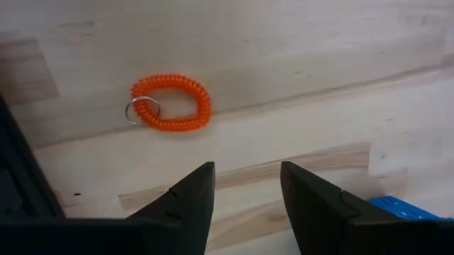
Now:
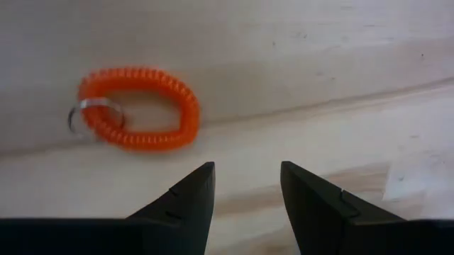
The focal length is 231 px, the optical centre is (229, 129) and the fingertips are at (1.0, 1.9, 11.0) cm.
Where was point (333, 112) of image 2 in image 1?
[314, 101]
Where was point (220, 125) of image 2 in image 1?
[227, 113]
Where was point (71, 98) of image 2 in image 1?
[126, 96]
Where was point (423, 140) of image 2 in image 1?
[397, 123]
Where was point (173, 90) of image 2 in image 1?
[192, 89]
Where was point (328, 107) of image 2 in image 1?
[310, 96]
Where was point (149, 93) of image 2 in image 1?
[176, 91]
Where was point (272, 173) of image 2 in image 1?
[270, 151]
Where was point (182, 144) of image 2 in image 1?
[200, 126]
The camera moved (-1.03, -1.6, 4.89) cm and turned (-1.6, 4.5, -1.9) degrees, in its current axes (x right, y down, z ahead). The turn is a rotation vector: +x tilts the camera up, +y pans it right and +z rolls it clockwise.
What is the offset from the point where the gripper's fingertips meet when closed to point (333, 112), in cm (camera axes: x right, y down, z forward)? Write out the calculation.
Match in image 1: (314, 101)
Lens distortion: small
Without the rotation = (314, 101) rotated by (1.6, -4.5, 1.9) degrees = (295, 98)
Disparity in x = 295 - 333 = -38 px
Pixels from centre = 295 - 229 = 66 px
Depth = (focal length * move right - pixels from centre * move ahead) / disparity = (231 * (-1.03) - 66 * 4.89) / (-38) = (-237.93 - 322.74) / (-38) = -560.67 / (-38) = 14.8 cm
Right of the camera = (x - centre x) * depth / focal length = (333 - 229) * 14.8 / 231 = 6.7 cm
Down from the camera = (y - centre y) * depth / focal length = (112 - 129) * 14.8 / 231 = -1.1 cm
Offset = (right, down, depth) - fingertips = (6.7, -1.1, 14.8) - (1.0, 1.9, 11.0) = (5.7, -3.0, 3.8) cm
Between the fingers? no
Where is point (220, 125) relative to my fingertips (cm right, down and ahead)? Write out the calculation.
Match in image 1: (227, 113)
Lens distortion: small
Without the rotation = (227, 113) rotated by (1.6, -4.5, 1.9) degrees = (209, 106)
Disparity in y = 106 - 125 = -19 px
Pixels from centre = 106 - 129 = -23 px
Depth = (focal length * move down - pixels from centre * move ahead) / disparity = (231 * (-1.6) - (-23) * 4.89) / (-19) = (-369.6 - (-112.47)) / (-19) = -257.13 / (-19) = 13.5 cm
Right of the camera = (x - centre x) * depth / focal length = (220 - 229) * 13.5 / 231 = -0.5 cm
Down from the camera = (y - centre y) * depth / focal length = (125 - 129) * 13.5 / 231 = -0.2 cm
Offset = (right, down, depth) - fingertips = (-0.5, -0.2, 13.5) - (1.0, 1.9, 11.0) = (-1.5, -2.1, 2.5) cm
Between the fingers? no
